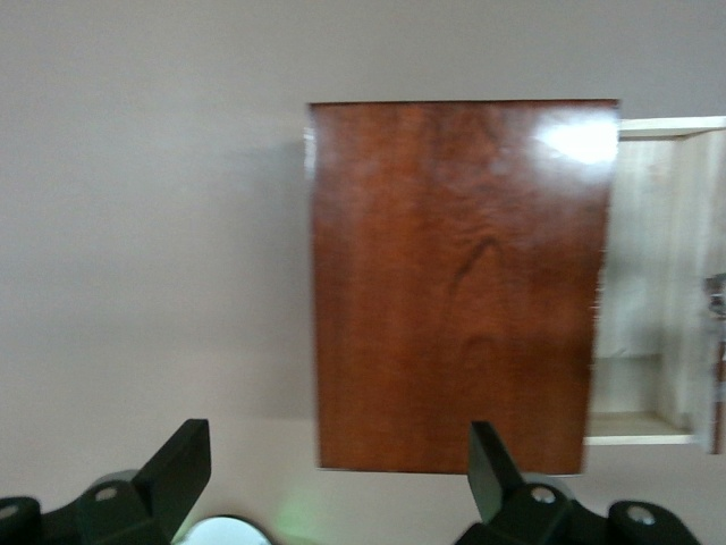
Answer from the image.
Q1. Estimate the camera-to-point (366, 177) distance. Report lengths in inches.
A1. 14.9 in

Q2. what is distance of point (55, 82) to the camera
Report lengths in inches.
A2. 23.1 in

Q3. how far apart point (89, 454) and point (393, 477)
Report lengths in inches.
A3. 18.9 in

